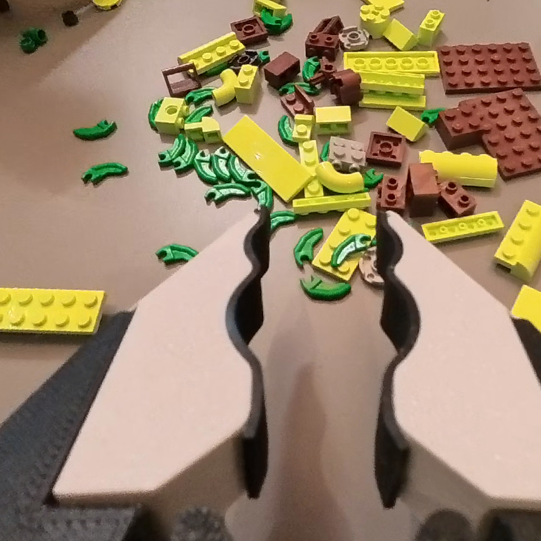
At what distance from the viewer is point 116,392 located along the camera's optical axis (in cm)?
8.1

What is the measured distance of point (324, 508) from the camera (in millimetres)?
152

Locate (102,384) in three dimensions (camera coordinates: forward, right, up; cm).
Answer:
(8.3, -2.6, -1.8)

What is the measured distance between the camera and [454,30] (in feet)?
0.829

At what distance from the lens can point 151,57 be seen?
26.6 cm

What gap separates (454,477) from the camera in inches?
2.52

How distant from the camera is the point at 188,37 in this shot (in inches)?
10.68

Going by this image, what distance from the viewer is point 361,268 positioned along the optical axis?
0.185 metres

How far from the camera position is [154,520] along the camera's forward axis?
0.066m

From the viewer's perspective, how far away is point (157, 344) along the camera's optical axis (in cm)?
8.9

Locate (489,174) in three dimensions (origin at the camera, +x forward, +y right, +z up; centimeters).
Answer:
(19.5, 9.3, 4.0)
